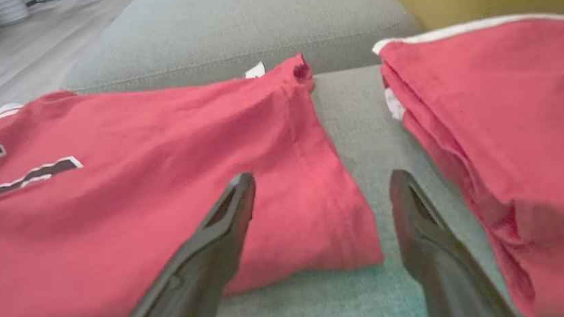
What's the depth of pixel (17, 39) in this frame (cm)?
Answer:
It's roughly 229.9 cm from the lens.
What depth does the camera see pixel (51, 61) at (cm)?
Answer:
Roughly 174.9 cm from the viewpoint.
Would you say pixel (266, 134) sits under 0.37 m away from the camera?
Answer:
yes
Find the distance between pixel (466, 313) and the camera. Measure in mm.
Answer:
It's roughly 60 mm from the lens.
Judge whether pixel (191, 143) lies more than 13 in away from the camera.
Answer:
no
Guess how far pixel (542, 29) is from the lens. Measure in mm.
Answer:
Pixel (542, 29) sits about 169 mm away.
